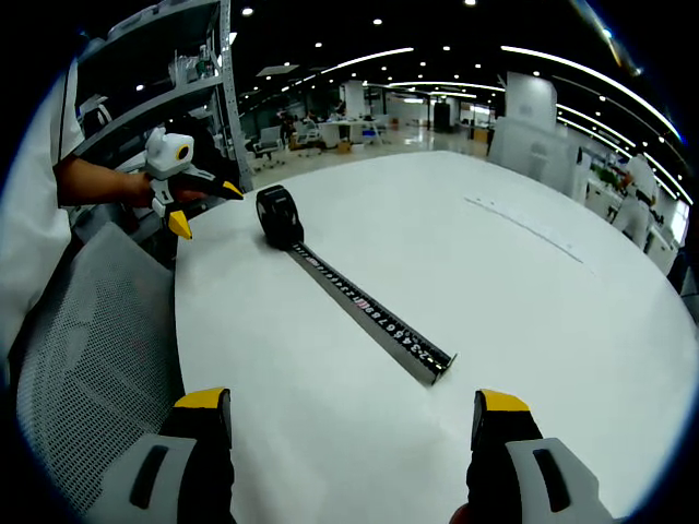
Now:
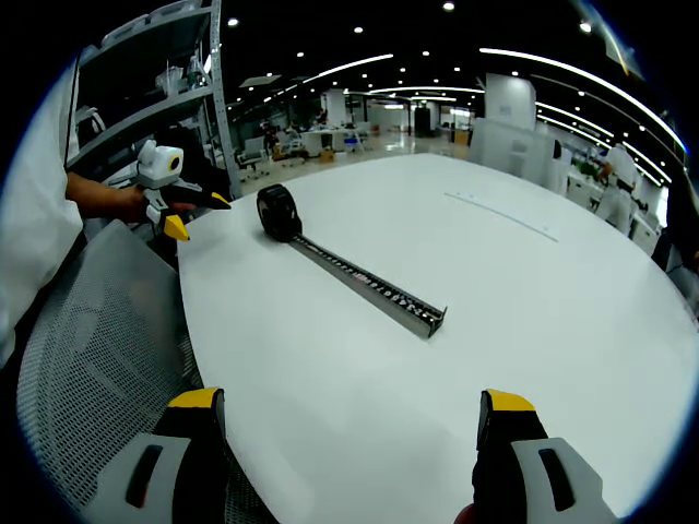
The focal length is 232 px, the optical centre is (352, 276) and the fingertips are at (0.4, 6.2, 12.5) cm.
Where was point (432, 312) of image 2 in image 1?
[439, 357]
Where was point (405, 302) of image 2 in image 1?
[410, 341]
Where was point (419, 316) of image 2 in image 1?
[424, 360]
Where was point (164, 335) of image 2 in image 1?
[156, 346]
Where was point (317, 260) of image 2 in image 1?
[316, 275]
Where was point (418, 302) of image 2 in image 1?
[425, 343]
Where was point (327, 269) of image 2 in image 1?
[326, 287]
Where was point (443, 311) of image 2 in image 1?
[452, 357]
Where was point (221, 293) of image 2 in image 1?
[215, 301]
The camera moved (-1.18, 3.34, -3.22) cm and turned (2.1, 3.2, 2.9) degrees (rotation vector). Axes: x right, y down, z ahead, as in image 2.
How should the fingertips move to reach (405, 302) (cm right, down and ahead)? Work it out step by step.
Match in image 1: (410, 341)
Lens distortion: small
Without the rotation = (410, 341) rotated by (-2.1, -3.2, -2.9) degrees = (400, 347)
Shift in y = 347 − 302 = 45 px
Pixels from centre = 347 − 276 = 71 px
Depth = (focal length × move down − pixels from centre × move ahead) ÷ shift = (232 × 3.34 − 71 × (-3.22)) ÷ 45 = (774.88 − (-228.62)) ÷ 45 = 1003.5 ÷ 45 = 22.3 cm
Right of the camera = (x − centre x) × depth ÷ focal length = (405 − 352) × 22.3 ÷ 232 = 5.1 cm
Down from the camera = (y − centre y) × depth ÷ focal length = (302 − 276) × 22.3 ÷ 232 = 2.5 cm
From the fingertips = (right, down, depth) − fingertips = (5.1, 2.5, 22.3) − (0.4, 6.2, 12.5) = (4.7, -3.7, 9.8) cm
Between the fingers? no
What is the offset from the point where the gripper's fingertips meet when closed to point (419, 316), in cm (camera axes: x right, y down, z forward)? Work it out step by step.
Match in image 1: (424, 360)
Lens distortion: too large to triangulate
Depth by eye ≈ 20.1 cm
Right of the camera ≈ 6.1 cm
Down from the camera ≈ 3.5 cm
From the fingertips = (right, down, depth) − fingertips = (6.1, 3.5, 20.1) − (0.4, 6.2, 12.5) = (5.7, -2.7, 7.6) cm
Between the fingers? no
